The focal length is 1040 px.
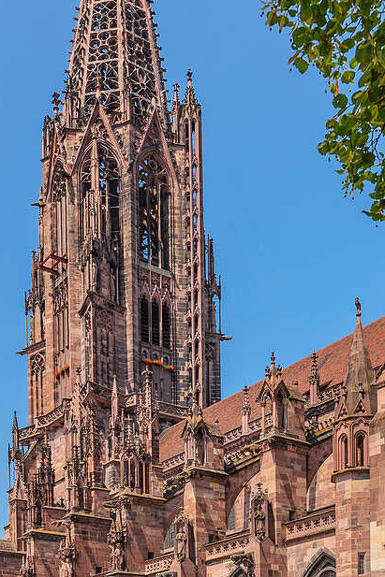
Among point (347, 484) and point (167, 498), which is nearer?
point (347, 484)

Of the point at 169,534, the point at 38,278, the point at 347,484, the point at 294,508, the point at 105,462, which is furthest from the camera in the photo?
the point at 38,278

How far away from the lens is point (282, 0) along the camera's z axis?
8550mm

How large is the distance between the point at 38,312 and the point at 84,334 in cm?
965

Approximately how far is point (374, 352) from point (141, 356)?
2461 cm

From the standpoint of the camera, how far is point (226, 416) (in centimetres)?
5750

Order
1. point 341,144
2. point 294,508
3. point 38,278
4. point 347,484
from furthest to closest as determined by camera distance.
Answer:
point 38,278 → point 294,508 → point 347,484 → point 341,144

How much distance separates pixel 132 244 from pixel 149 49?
55.4ft

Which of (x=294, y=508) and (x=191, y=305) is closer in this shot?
(x=294, y=508)

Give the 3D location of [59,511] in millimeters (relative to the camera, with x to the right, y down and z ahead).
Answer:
(-7854, 13165, 61247)

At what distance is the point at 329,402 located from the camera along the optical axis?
42.5m

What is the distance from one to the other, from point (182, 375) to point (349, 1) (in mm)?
58220

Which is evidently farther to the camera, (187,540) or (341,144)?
(187,540)

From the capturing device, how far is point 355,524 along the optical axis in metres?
30.6

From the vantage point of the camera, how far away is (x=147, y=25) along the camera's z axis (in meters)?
75.7

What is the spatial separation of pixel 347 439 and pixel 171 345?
35590mm

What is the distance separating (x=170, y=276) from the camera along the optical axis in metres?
68.3

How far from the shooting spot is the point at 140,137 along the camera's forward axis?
69829mm

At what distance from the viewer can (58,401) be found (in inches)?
2587

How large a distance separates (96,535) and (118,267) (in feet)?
62.4

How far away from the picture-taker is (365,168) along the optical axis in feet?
31.3

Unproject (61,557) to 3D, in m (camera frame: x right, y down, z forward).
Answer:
(-6.64, 13.67, 52.52)

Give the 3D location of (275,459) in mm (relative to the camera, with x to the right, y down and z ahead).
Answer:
(3091, 6361, 38477)
